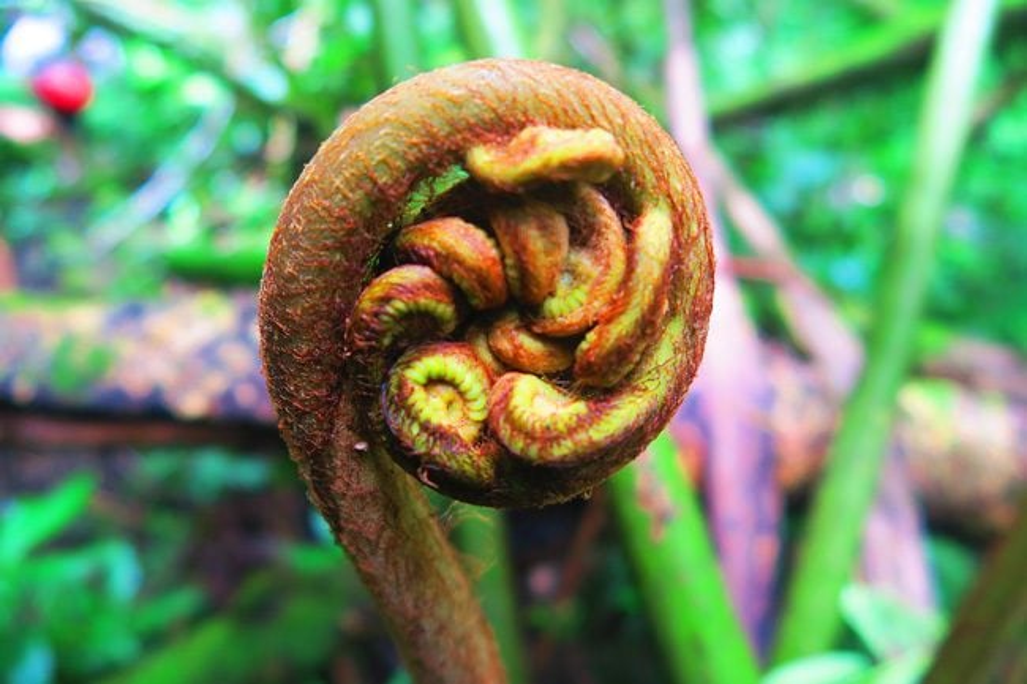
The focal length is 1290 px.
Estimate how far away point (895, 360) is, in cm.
40.3
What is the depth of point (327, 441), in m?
0.196
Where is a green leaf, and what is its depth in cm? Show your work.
Position in the image: (888, 621)
Edge pixels: (841, 602), (936, 642)
Apparent size = √((936 - 841)² + (642 - 602)²) = 103 px
Physical size ≈ 2.5 cm
Distance from the camera = focal length · physical size / apparent size = 1290 · 2.5 / 103 = 31.3 cm
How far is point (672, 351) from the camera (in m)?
0.183
